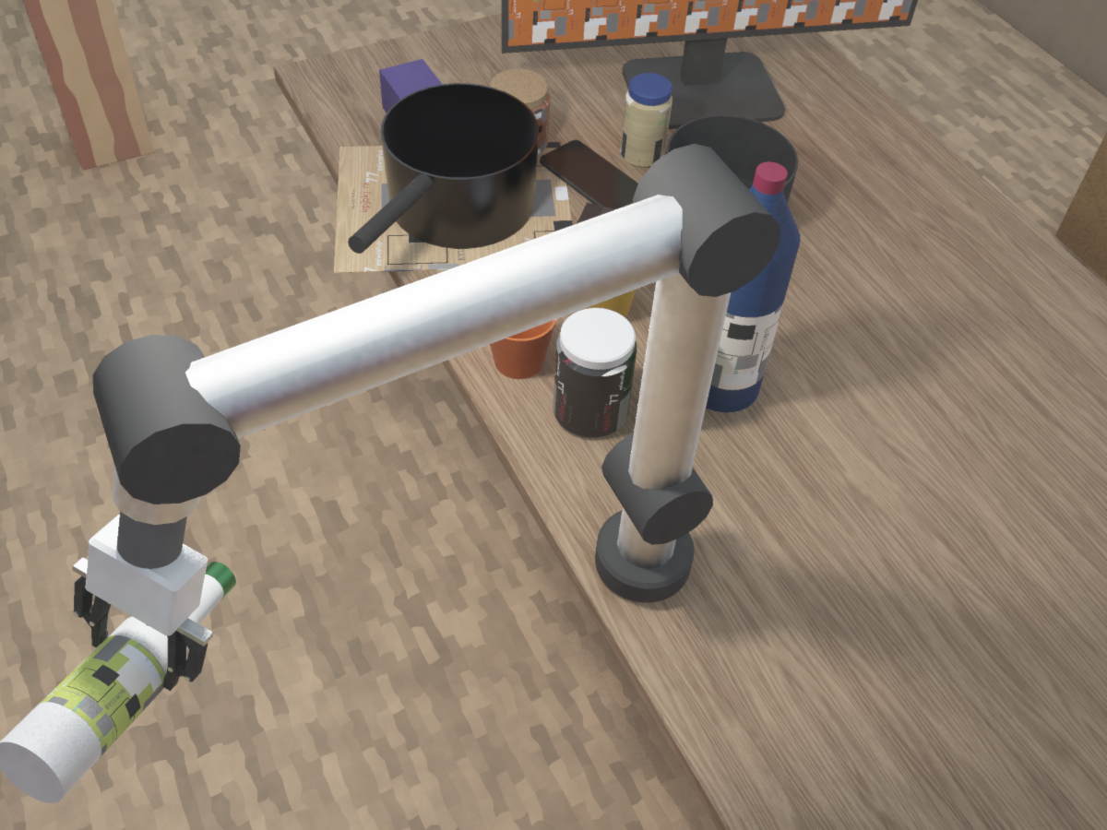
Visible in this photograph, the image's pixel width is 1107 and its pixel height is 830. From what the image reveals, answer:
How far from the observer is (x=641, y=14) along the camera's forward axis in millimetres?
1588

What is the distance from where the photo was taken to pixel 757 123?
1.512 metres

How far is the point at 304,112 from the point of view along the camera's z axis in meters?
1.643

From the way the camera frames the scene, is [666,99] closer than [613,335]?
No

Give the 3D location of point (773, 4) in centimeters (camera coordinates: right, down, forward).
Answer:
(31.2, -58.3, 161.4)

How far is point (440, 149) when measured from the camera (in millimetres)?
1572

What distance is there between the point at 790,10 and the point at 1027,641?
3.125 ft

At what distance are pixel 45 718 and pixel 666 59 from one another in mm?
1320

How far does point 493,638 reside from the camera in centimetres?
180.0

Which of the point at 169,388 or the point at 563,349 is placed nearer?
the point at 169,388

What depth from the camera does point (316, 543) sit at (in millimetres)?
1900

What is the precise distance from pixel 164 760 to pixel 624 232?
1237mm

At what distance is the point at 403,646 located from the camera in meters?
1.784

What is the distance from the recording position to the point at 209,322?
7.264ft

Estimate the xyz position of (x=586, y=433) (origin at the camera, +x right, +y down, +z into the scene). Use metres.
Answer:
(0.036, 0.021, 1.267)

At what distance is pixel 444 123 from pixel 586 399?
20.83 inches

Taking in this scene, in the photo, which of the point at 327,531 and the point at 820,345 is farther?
the point at 327,531

